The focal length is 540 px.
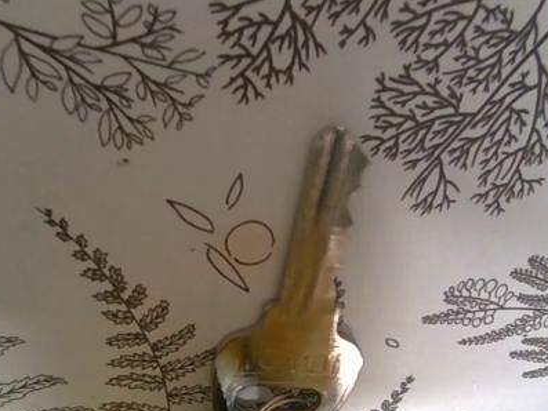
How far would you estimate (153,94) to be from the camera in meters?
0.065

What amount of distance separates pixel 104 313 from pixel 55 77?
3.4 centimetres

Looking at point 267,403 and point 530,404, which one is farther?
point 530,404

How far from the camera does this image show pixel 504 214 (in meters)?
0.086

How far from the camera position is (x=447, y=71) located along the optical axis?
74 mm

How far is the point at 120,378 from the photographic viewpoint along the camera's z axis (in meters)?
0.082

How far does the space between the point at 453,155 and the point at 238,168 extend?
1.23 inches

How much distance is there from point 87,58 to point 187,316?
0.129 feet

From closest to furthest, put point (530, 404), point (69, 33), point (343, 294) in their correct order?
point (69, 33) → point (343, 294) → point (530, 404)

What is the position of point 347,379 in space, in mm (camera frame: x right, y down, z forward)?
(13, 30, 93)

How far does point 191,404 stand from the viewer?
0.088 meters

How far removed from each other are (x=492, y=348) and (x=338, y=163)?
0.050 meters

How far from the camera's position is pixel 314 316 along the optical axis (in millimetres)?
84

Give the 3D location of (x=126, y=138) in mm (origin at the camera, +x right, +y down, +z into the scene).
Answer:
(-18, -8, 66)

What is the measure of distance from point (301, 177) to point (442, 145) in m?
0.021

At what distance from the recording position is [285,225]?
7.7 centimetres

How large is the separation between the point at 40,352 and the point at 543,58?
82 millimetres

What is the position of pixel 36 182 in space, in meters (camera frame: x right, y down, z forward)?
(-0.030, -0.003, 0.066)

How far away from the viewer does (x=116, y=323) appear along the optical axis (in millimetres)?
77

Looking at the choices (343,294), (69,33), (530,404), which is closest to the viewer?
(69,33)

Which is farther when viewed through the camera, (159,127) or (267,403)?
(267,403)

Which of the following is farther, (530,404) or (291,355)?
(530,404)

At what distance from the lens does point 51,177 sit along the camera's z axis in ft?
0.216
